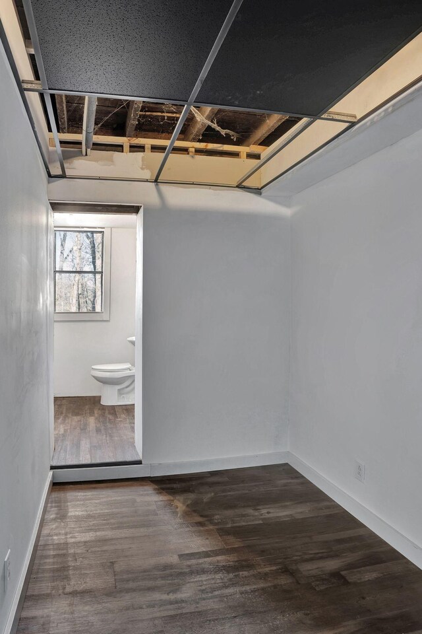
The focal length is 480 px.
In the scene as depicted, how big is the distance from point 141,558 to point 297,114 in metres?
2.47

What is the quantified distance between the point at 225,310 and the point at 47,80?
7.27 ft

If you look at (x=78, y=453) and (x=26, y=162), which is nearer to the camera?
(x=26, y=162)

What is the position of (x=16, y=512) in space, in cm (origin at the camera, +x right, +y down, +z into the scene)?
(-84, 84, 206)

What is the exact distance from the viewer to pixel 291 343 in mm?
4059

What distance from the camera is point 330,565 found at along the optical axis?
252 centimetres

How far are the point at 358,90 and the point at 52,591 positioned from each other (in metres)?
2.95

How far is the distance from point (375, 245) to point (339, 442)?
4.45 feet

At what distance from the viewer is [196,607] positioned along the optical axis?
85.3 inches

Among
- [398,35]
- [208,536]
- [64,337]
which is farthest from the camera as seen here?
[64,337]

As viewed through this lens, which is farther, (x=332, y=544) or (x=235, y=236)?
(x=235, y=236)

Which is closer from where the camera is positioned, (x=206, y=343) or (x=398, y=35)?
(x=398, y=35)

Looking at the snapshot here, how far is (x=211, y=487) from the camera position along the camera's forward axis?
3.53 m

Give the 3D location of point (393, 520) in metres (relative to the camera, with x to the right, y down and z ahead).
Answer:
(1.04, 1.15, 2.73)

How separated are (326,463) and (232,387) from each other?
0.94 meters

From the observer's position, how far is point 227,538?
9.16ft

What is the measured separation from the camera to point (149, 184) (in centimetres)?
374

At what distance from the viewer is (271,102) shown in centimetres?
233

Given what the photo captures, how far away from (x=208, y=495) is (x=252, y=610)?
49.4 inches

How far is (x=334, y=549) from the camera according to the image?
270 cm

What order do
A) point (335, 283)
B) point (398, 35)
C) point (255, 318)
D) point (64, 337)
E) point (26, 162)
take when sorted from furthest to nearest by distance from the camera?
point (64, 337) > point (255, 318) > point (335, 283) > point (26, 162) > point (398, 35)

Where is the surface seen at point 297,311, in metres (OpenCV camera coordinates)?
(0.72, -0.05, 3.95)

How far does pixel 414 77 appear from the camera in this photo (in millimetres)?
2141
